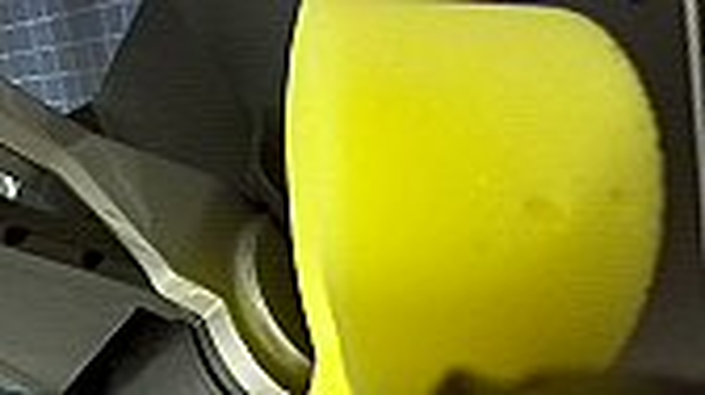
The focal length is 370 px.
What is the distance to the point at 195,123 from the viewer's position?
315 millimetres

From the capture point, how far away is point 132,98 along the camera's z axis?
37.1 centimetres

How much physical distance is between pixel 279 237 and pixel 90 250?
0.281 feet

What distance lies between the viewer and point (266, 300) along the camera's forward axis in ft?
0.55

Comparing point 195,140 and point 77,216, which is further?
point 195,140

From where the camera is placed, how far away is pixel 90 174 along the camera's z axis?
0.18 meters

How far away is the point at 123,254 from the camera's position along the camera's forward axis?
16.5 cm

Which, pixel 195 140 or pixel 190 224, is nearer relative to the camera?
pixel 190 224

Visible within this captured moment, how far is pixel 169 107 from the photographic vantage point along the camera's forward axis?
13.22 inches

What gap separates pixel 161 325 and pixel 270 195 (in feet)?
0.29

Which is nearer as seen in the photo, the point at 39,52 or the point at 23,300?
the point at 23,300

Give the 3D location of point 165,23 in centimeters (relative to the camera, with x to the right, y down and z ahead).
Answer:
(-16.1, -16.2, 33.3)

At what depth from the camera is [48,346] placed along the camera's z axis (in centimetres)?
19.3

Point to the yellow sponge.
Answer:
[472, 199]

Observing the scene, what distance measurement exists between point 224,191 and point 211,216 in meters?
0.02

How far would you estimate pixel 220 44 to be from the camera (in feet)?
0.85

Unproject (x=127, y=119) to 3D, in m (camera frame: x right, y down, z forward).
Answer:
(-0.221, -0.084, 0.376)

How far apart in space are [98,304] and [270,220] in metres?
0.09
